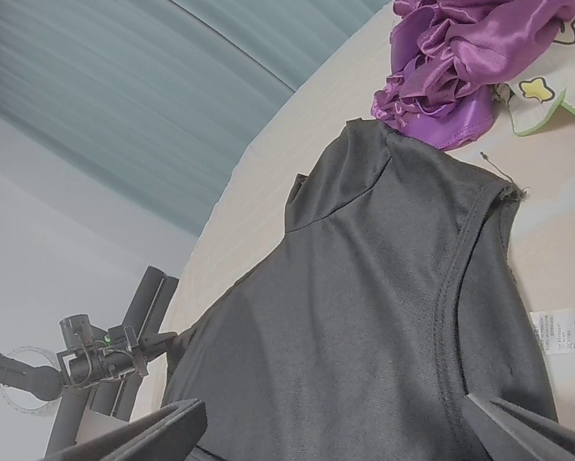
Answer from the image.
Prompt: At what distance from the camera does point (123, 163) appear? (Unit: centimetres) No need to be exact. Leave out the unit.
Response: 208

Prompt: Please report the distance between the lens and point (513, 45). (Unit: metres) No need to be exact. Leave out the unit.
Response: 0.11

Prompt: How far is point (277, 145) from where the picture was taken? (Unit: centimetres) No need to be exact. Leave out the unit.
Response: 81

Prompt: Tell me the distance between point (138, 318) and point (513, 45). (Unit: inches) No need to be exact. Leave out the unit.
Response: 94

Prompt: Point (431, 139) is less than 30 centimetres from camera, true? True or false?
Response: True

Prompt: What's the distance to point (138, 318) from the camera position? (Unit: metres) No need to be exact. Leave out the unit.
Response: 1.98

